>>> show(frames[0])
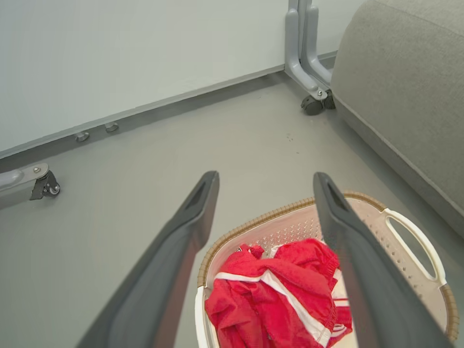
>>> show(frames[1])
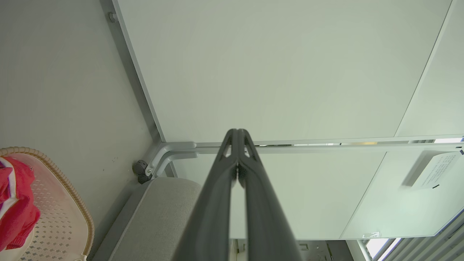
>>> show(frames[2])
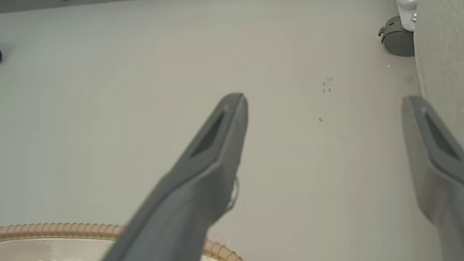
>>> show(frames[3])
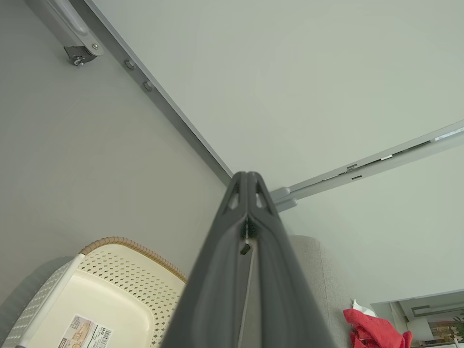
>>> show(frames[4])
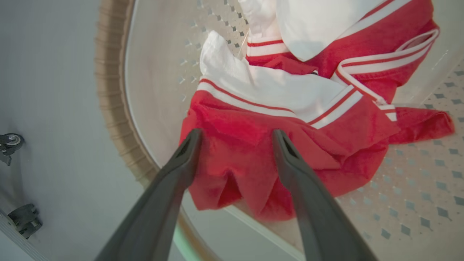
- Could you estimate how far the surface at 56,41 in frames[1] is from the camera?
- Estimated at 46.0 cm.
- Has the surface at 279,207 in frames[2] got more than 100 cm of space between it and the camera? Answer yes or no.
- no
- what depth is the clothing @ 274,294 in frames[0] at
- I'd say 32.0 cm.
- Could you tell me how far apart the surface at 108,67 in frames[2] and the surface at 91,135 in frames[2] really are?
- Just about 13.6 cm.
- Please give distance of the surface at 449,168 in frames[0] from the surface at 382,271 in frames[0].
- I get 41.7 cm.
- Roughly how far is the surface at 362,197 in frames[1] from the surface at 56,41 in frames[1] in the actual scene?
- Close to 160.3 cm.
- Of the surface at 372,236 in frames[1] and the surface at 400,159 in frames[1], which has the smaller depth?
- The surface at 400,159 in frames[1], by the look of it.
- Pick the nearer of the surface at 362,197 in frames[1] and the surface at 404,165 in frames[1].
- Looks like the surface at 404,165 in frames[1].
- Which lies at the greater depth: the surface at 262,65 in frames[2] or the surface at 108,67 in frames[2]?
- The surface at 108,67 in frames[2] is deeper.
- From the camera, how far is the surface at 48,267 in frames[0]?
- Maybe 52.9 cm.
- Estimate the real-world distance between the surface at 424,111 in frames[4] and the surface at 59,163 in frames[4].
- My estimate is 64.7 cm.
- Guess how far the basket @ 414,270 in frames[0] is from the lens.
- It's about 30.3 cm away.
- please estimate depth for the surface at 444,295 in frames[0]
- Estimated at 25.9 cm.
